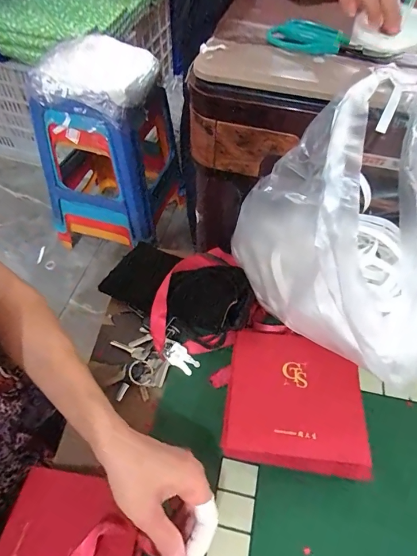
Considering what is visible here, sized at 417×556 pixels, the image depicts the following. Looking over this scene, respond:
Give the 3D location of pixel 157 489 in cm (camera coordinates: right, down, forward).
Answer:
(-4.3, 17.9, 30.1)

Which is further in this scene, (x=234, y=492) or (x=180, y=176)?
(x=180, y=176)

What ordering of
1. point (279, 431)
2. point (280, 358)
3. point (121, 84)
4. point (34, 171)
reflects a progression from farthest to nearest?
point (34, 171)
point (121, 84)
point (280, 358)
point (279, 431)

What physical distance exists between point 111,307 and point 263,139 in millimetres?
298

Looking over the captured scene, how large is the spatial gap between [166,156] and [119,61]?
0.336 meters

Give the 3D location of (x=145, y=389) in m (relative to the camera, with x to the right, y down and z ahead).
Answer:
(-0.077, 0.137, 0.437)

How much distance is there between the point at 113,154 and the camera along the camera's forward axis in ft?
2.941

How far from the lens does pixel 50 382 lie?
359mm

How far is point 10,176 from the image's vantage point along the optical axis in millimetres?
1443

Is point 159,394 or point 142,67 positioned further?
point 142,67

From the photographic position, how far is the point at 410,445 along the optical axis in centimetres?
40.4

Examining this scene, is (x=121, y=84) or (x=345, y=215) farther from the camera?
(x=121, y=84)

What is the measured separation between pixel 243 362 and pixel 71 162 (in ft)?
3.986

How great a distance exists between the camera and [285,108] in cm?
38.0

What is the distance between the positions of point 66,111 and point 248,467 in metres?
0.839

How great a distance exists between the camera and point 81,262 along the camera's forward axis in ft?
3.862

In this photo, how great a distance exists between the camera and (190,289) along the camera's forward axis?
48.3cm

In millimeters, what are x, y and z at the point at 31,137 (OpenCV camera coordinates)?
(-684, -542, 1374)

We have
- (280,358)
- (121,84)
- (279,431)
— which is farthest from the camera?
(121,84)

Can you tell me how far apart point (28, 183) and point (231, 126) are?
1.295 meters

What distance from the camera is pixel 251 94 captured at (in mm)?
385

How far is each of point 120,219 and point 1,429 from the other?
76.6 centimetres

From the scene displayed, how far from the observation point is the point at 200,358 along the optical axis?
0.457 meters
